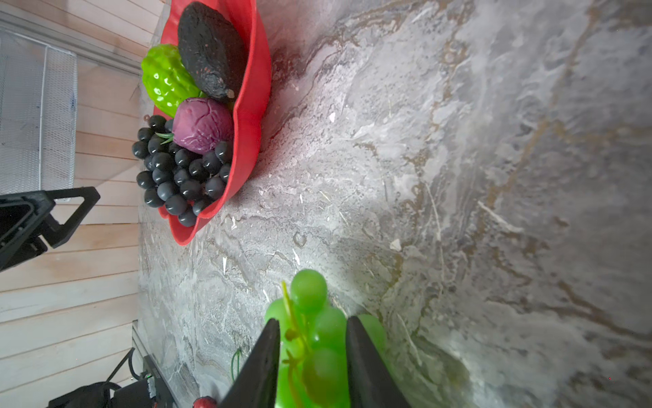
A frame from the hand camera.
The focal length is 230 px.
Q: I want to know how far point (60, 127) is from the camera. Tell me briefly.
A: From the viewpoint of this photo, point (60, 127) is 52.7 centimetres away.
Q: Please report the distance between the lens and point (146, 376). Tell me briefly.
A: The camera is separated from point (146, 376) by 45.7 centimetres.
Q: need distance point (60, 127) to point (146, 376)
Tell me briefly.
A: A straight line from point (60, 127) to point (146, 376) would be 55.5 centimetres long.
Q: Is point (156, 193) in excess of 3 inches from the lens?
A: Yes.
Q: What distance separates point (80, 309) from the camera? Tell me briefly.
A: The estimated depth of point (80, 309) from the camera is 61.6 centimetres.
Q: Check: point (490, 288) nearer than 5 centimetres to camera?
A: No.
